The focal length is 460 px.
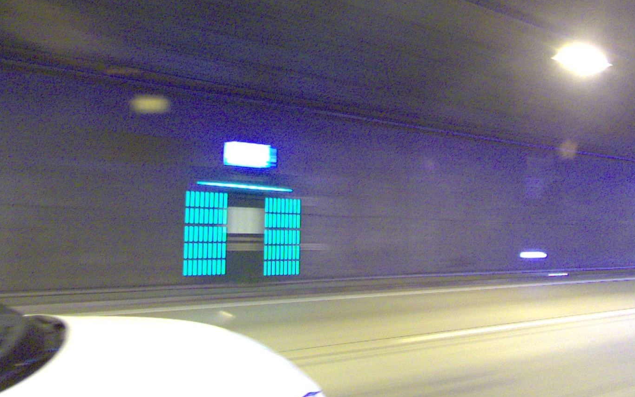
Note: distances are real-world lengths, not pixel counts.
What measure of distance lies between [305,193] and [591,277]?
9.04m

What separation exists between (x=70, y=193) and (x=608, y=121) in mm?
15101

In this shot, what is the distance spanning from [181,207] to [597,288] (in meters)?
10.0

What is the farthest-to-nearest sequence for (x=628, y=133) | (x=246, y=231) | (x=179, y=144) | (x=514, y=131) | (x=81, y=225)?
(x=628, y=133)
(x=514, y=131)
(x=246, y=231)
(x=179, y=144)
(x=81, y=225)

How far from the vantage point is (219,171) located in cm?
1048

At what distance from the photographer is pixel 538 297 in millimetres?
9364

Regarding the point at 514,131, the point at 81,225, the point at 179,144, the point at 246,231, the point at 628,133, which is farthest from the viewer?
the point at 628,133

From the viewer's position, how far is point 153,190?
388 inches

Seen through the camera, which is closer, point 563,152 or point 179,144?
point 179,144

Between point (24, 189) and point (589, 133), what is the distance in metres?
16.3

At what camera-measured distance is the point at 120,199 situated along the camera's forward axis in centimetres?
952

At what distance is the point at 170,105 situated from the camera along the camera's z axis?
10145 mm

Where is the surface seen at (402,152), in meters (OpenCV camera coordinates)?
(2.40, -1.24, 12.85)

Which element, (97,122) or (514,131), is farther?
(514,131)

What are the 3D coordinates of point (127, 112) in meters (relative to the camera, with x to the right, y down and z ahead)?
(-3.84, -1.67, 9.69)

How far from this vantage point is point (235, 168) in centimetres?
1070

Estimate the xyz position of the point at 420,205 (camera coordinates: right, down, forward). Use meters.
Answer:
(2.95, 0.19, 13.00)

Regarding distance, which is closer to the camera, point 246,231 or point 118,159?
point 118,159

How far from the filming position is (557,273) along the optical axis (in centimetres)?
1384

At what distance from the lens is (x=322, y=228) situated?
11.5 m

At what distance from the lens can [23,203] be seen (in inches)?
346

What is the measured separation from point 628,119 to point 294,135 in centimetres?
1083

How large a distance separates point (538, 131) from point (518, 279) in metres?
5.29
